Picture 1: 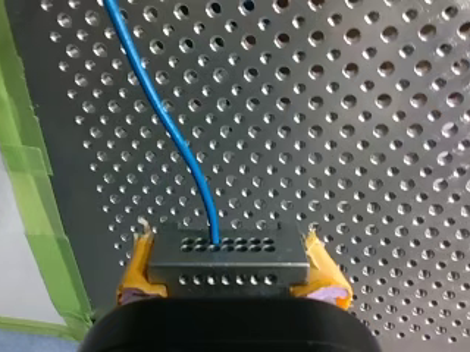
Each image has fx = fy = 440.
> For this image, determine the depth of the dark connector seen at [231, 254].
Roughly 4.5 in.
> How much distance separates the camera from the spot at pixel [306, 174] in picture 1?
The camera is 12.4 in from the spot at pixel [306, 174] in picture 1.
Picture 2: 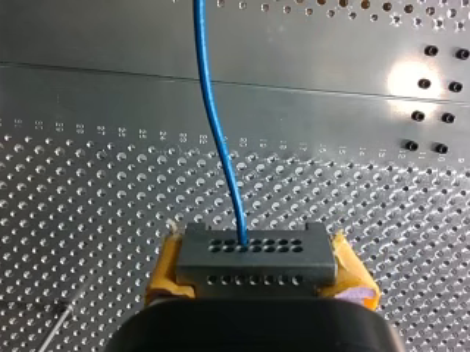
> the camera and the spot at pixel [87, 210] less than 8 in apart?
nope
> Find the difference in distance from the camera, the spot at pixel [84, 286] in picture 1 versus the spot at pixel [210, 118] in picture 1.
4.6 in.
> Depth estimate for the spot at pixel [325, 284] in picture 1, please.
The camera is 4.4 in from the spot at pixel [325, 284] in picture 1.
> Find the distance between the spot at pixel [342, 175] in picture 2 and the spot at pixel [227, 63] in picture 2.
approx 6.3 in
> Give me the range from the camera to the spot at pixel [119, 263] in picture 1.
I'd say 15.7 in.
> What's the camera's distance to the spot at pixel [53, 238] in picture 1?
Close to 15.6 in.
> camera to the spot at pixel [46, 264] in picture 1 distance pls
Somewhere near 16.5 in.
